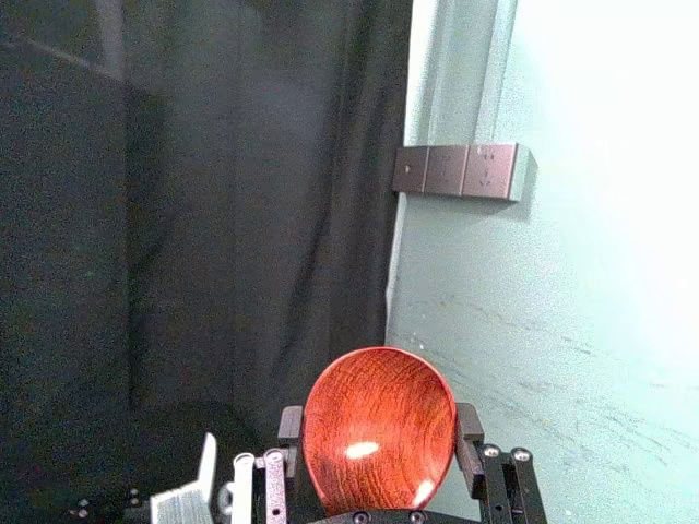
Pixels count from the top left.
I want to know how far the socket panel seen at x=459, y=170 is from the camera. Round it. Tell me briefly.
Answer:
Around 29 inches.
Give the depth of point x=229, y=400 relative to the camera. Round it. Answer in a sentence.
Answer:
It's roughly 35 inches from the lens.
Point x=435, y=87 from the socket panel seen at x=459, y=170, distance? Round it. Tell me briefly.
Answer:
About 8 inches.
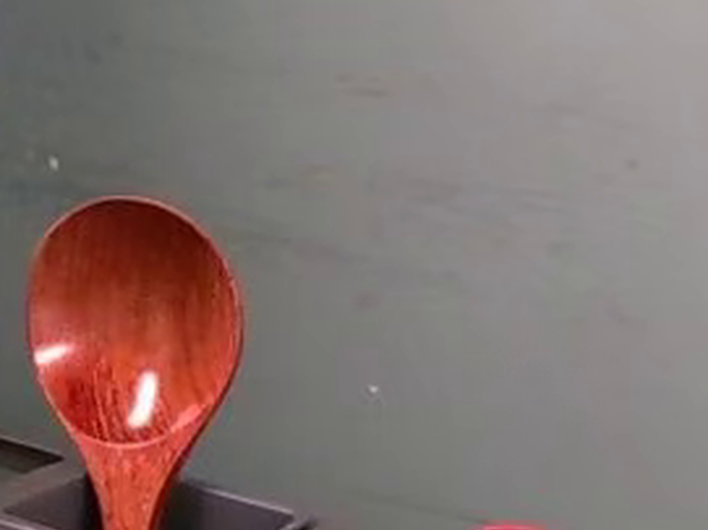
I want to know how far point x=434, y=361 is from the camera. Round it. Tell me briefly.
Answer:
Around 33 inches.
Give the depth of point x=37, y=353 relative to the camera. Round it. Answer in a sentence.
Answer:
It's roughly 11 inches from the lens.
Point x=306, y=184 from point x=434, y=361, distance? Round it. Tell me briefly.
Answer:
About 7 inches.
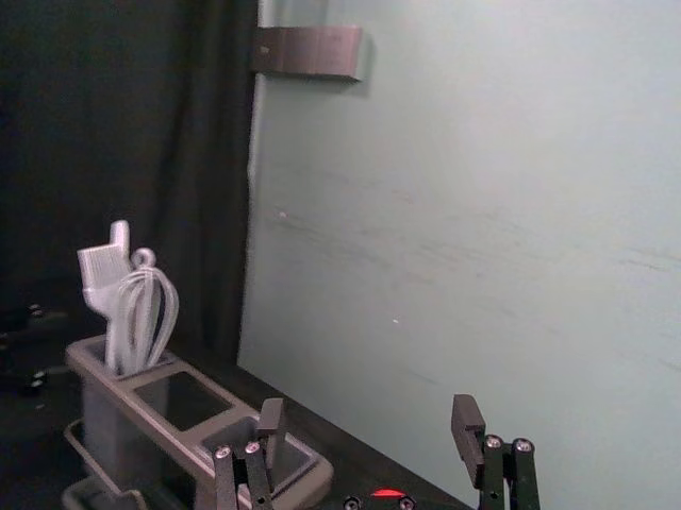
I want to know how far point x=134, y=434 is from the camera. Round it. Tell me briefly.
Answer:
Around 13 inches.
Give the depth of the dark curtain seen at x=118, y=126 relative to the camera. Round it. Answer in a sentence.
Answer:
It's roughly 32 inches from the lens.
The dark curtain seen at x=118, y=126 from point x=71, y=308, distance? Round it. Tell me briefly.
Answer:
About 14 inches.
